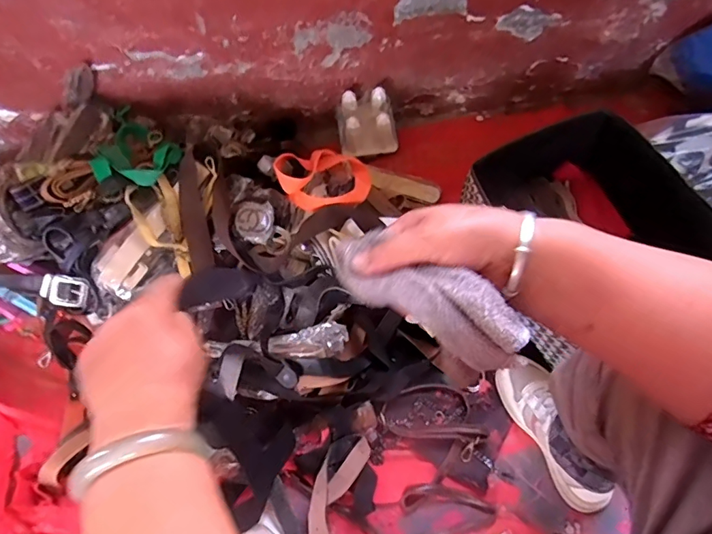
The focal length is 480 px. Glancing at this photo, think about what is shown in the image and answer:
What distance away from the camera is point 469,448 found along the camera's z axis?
749 millimetres

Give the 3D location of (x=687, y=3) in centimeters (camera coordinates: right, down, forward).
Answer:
(65.2, -51.9, 93.8)

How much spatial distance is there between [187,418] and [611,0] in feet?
3.429

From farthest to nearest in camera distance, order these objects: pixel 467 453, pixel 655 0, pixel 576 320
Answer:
pixel 655 0
pixel 467 453
pixel 576 320

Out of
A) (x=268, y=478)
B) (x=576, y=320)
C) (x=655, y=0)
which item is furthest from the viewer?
(x=655, y=0)

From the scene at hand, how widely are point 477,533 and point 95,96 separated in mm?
1042

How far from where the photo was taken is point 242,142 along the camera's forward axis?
101.3cm

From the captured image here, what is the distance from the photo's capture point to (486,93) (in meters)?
1.081

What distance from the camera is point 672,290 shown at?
0.291 metres

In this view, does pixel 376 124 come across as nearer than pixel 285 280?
No

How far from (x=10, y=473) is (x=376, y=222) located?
0.711m

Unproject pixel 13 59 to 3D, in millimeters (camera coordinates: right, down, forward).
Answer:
(-644, -390, 898)

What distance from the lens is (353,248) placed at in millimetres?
336

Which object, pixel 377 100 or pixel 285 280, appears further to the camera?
pixel 377 100

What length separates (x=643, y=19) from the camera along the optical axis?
0.963m

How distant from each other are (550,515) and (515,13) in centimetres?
88.2

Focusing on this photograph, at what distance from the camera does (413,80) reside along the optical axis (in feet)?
3.365

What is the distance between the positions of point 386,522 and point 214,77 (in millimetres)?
871

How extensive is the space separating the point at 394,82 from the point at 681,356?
86.6 centimetres

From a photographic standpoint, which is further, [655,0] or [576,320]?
[655,0]

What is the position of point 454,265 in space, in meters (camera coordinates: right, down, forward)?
(0.064, -0.001, 0.310)

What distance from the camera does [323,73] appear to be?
0.982 meters

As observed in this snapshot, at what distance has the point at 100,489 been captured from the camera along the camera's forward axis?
25.3 cm
